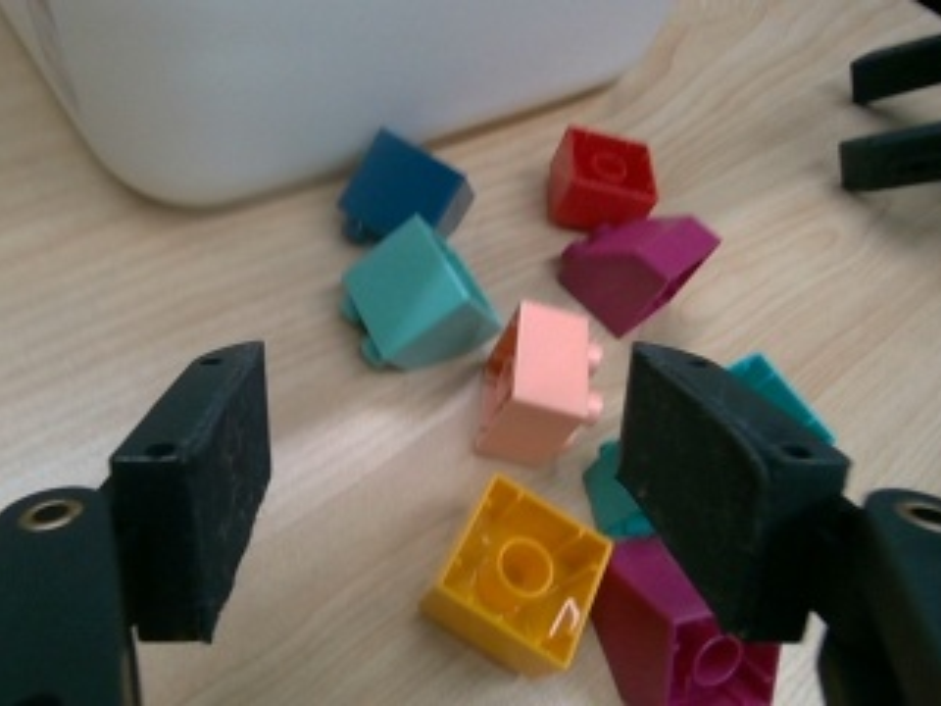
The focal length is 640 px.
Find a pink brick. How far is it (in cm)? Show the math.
Position in the image: (542, 380)
Edges: (530, 462), (558, 306)
Span in pixels = √((558 - 530)² + (462 - 306)²) = 158 px
Real span ≈ 4.2 cm
Distance from the camera = focal length × real span / span in pixels = 640 × 4.2 / 158 = 17.0 cm
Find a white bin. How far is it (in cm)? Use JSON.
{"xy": [351, 72], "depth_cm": 18.3}
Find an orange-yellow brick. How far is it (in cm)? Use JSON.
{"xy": [519, 575], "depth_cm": 14.5}
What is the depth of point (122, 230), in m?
0.20
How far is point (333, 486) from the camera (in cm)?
16.5
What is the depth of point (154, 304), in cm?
18.5
